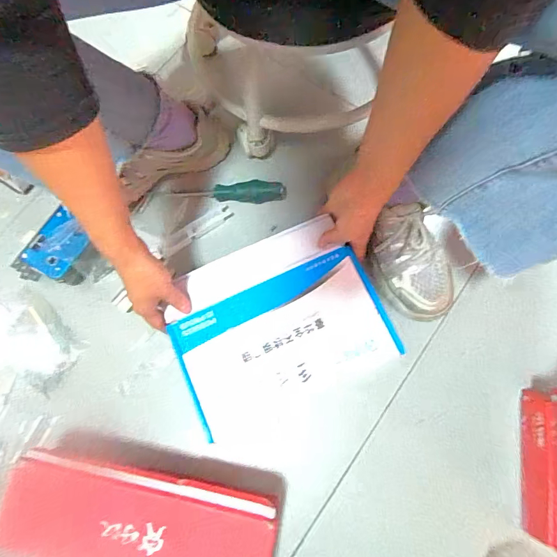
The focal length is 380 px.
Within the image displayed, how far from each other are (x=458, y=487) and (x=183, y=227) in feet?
1.600

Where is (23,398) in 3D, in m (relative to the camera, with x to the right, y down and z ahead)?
(-0.335, 0.158, 0.495)

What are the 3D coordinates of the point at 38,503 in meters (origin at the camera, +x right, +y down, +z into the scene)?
(-0.259, 0.242, 0.405)

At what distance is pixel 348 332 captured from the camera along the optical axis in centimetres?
45.5

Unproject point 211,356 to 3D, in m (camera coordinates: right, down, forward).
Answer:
(-0.081, 0.093, 0.452)

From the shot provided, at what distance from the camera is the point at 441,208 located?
407 mm

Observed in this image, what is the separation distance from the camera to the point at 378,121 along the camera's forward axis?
0.334 metres

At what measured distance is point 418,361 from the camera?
49.9cm

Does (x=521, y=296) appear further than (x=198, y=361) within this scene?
Yes

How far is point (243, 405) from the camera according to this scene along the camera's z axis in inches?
17.71

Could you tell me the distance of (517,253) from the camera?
36.7 centimetres

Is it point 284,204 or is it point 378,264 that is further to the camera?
point 284,204

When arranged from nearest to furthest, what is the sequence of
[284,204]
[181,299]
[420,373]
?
[181,299] < [420,373] < [284,204]

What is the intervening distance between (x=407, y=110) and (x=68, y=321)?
0.481 meters

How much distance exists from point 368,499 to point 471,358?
223mm

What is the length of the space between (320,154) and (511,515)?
0.516 m

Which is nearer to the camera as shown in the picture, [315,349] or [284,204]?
[315,349]

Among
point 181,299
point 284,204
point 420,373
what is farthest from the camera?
point 284,204

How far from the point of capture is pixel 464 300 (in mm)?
526

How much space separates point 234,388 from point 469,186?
1.090 ft

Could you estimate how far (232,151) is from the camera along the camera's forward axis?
0.583 m

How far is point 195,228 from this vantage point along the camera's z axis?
1.798ft

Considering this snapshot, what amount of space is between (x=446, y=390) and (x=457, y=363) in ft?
0.128
